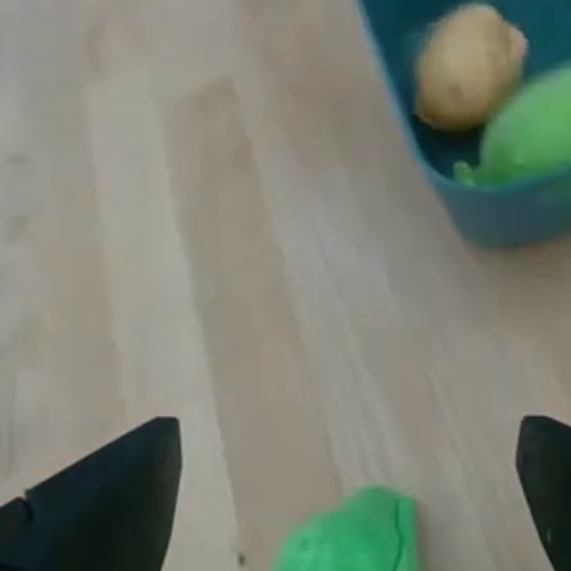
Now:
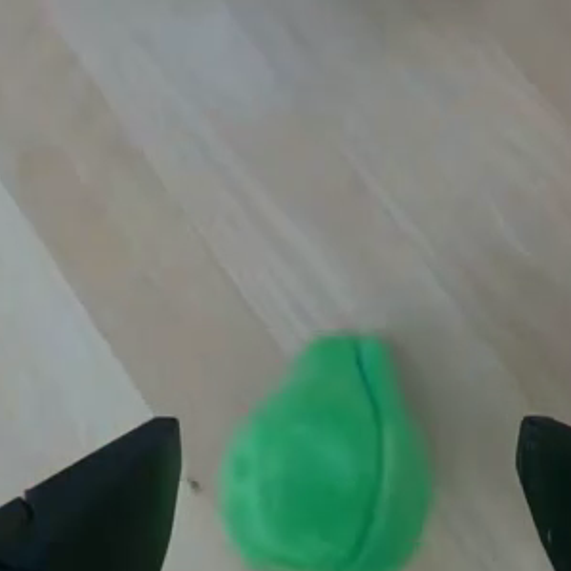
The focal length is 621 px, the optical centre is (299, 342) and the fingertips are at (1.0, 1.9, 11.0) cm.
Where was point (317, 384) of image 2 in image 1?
[362, 515]
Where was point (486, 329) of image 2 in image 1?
[487, 524]
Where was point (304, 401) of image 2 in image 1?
[349, 523]
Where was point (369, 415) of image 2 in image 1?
[395, 544]
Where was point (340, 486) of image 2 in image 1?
out of view
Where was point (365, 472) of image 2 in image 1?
out of view
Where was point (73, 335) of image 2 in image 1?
[201, 428]
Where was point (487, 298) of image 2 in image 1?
[493, 501]
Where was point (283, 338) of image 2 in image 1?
[347, 482]
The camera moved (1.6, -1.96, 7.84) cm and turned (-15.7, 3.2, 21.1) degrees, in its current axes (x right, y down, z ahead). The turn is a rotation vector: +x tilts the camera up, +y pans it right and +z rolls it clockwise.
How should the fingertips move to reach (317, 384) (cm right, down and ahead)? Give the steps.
Same point in image 1: (362, 515)
Lens distortion: small
Without the rotation = (362, 515) rotated by (15.7, -3.2, -21.1) degrees = (352, 317)
Parallax in y = 317 - 384 = -67 px
Pixels from centre = 317 - 342 = -25 px
Depth = (focal length * move down - pixels from centre * move ahead) / parallax = (621 * (-1.96) - (-25) * 7.84) / (-67) = (-1217.16 - (-196)) / (-67) = -1021.16 / (-67) = 15.2 cm
Right of the camera = (x - centre x) * depth / focal length = (317 - 299) * 15.2 / 621 = 0.4 cm
Down from the camera = (y - centre y) * depth / focal length = (384 - 342) * 15.2 / 621 = 1.0 cm
From the fingertips = (right, down, depth) - fingertips = (0.4, 1.0, 15.2) - (1.0, 1.9, 11.0) = (-0.6, -0.9, 4.2) cm
Is that point where the fingertips would close? no
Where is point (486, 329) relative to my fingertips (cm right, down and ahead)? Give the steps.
Same point in image 1: (487, 524)
Lens distortion: small
Without the rotation = (487, 524) rotated by (15.7, -3.2, -21.1) degrees = (466, 282)
Parallax in y = 282 - 329 = -47 px
Pixels from centre = 282 - 342 = -60 px
Depth = (focal length * move down - pixels from centre * move ahead) / parallax = (621 * (-1.96) - (-60) * 7.84) / (-47) = (-1217.16 - (-470.4)) / (-47) = -746.76 / (-47) = 15.9 cm
Right of the camera = (x - centre x) * depth / focal length = (486 - 299) * 15.9 / 621 = 4.8 cm
Down from the camera = (y - centre y) * depth / focal length = (329 - 342) * 15.9 / 621 = -0.3 cm
From the fingertips = (right, down, depth) - fingertips = (4.8, -0.3, 15.9) - (1.0, 1.9, 11.0) = (3.8, -2.2, 4.9) cm
Is that point where the fingertips would close? no
